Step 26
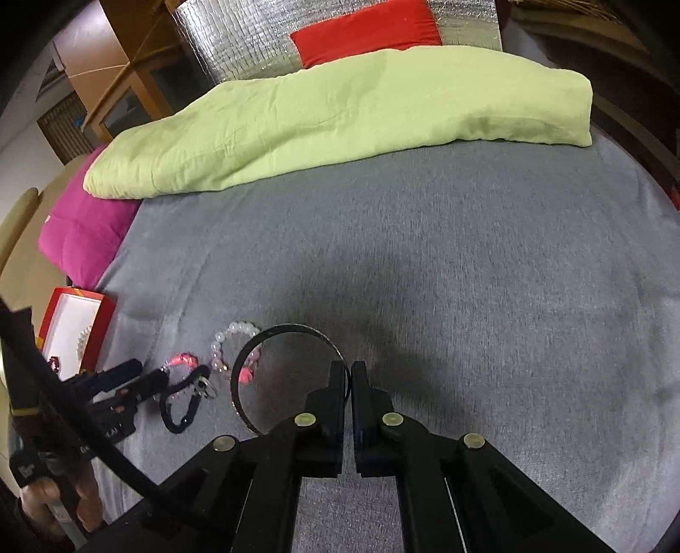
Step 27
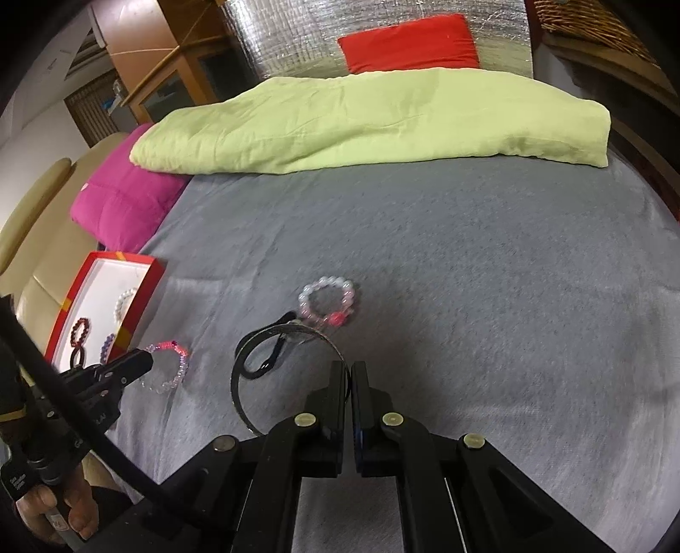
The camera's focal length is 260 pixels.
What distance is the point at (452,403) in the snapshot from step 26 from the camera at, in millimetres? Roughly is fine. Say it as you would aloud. One hundred nineteen millimetres.
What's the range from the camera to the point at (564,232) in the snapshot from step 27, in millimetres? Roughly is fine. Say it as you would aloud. One hundred eighty-two millimetres.
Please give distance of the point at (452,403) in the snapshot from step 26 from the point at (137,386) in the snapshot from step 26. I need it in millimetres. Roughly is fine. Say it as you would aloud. Two hundred twenty millimetres.
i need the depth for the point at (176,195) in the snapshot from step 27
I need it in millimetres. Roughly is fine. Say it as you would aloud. Four hundred sixty-five millimetres.
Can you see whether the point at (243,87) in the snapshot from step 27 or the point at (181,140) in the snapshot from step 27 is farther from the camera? The point at (243,87) in the snapshot from step 27.
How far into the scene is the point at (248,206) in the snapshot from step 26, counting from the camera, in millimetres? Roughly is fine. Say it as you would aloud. Two hundred seventy-nine millimetres.
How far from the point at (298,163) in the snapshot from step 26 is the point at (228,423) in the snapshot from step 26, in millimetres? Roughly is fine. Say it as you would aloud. Two hundred eighty-four millimetres.
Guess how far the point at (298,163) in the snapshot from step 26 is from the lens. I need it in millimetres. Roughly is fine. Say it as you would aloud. Two hundred eighty-five millimetres.
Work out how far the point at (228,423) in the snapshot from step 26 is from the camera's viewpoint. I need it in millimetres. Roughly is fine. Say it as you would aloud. One hundred forty-seven millimetres.
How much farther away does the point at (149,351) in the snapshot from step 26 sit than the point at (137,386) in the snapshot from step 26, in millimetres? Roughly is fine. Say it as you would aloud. Sixty-one millimetres.
